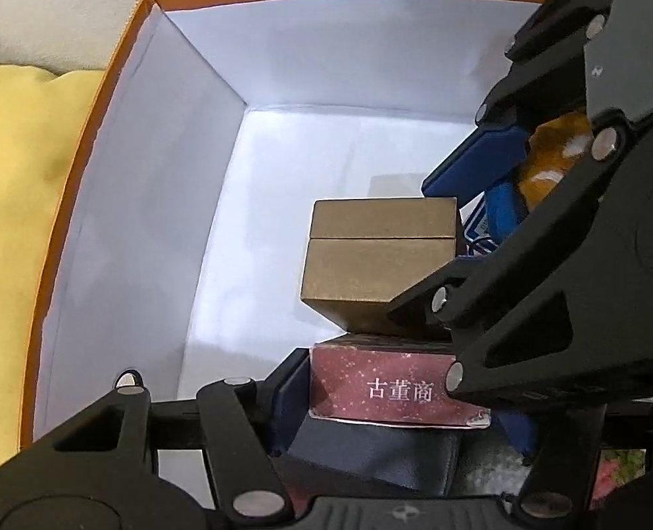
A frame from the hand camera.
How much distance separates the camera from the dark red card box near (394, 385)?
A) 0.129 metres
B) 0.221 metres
A
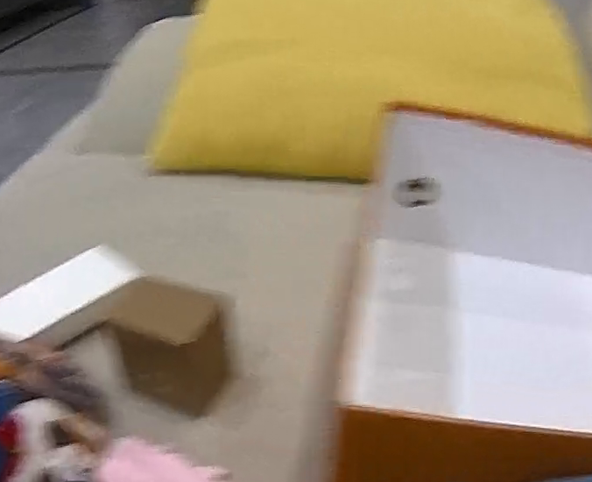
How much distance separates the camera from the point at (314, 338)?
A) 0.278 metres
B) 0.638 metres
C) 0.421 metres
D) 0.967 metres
C
